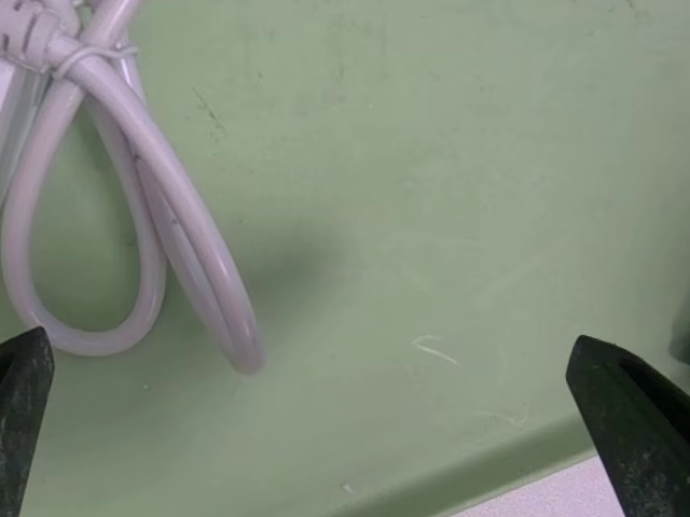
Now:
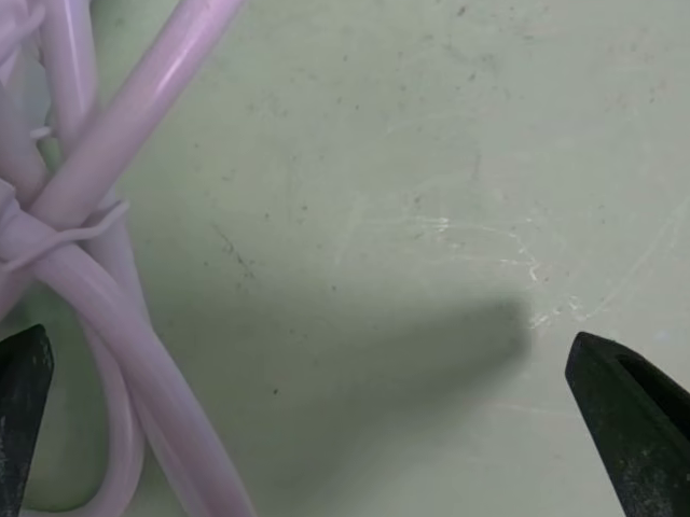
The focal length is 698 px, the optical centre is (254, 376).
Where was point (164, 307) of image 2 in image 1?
hidden
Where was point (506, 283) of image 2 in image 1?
[410, 137]
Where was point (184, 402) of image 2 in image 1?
[175, 168]
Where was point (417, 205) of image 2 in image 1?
[342, 73]
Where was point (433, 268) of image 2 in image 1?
[356, 122]
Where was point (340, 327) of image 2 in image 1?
[288, 168]
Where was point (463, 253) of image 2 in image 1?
[377, 111]
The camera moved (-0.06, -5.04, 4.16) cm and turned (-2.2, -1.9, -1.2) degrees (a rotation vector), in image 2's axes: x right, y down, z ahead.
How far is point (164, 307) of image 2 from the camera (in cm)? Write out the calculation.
Match in image 1: hidden, so can't triangulate
Depth by eye ~ 12.9 cm
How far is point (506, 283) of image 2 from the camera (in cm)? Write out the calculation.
Match in image 1: (410, 137)
Lens distortion: small
With the camera's turn undone = (410, 137) rotated by (2.2, 1.9, 1.2) degrees = (442, 108)
Parallax in y = 108 - 283 = -175 px
Pixels from centre = 108 - 376 = -268 px
Depth = (focal length * move down - pixels from centre * move ahead) / parallax = (698 * (-5.04) - (-268) * 4.16) / (-175) = (-3517.92 - (-1114.88)) / (-175) = -2403.04 / (-175) = 13.7 cm
